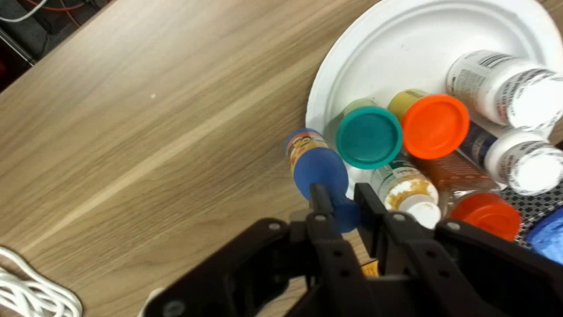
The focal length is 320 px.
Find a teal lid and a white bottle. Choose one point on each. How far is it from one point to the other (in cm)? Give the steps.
Teal lid: at (370, 132), depth ≈ 25.1 cm
White bottle: at (501, 82), depth ≈ 21.8 cm
Offset across the image ≈ 8.5 cm
Depth offset = 25.1 - 21.8 = 3.3 cm
Total distance = √(offset across the image² + depth offset²) = √(8.5² + 3.3²) = 9.1 cm
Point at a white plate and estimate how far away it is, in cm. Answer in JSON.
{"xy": [393, 54], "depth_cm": 27.5}
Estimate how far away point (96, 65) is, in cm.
27.7
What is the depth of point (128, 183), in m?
0.33
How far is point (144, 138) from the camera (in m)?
0.31
